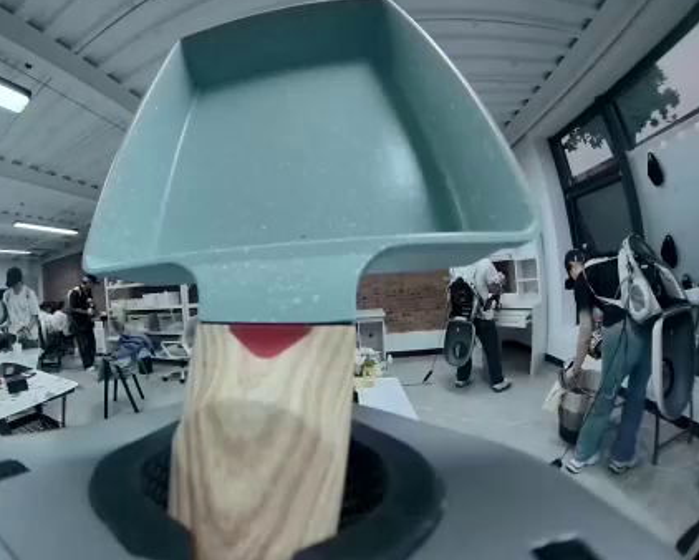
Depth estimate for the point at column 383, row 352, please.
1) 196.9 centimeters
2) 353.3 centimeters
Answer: 2
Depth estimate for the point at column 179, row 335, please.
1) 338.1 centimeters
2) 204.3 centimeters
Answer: 1
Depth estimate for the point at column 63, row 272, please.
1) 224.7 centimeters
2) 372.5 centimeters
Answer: 2
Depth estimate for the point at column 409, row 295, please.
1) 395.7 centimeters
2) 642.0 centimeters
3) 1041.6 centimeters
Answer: 1
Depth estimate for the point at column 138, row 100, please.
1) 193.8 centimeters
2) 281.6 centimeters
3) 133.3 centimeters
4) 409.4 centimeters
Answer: 3
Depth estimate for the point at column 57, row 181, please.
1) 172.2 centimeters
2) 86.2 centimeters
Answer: 1
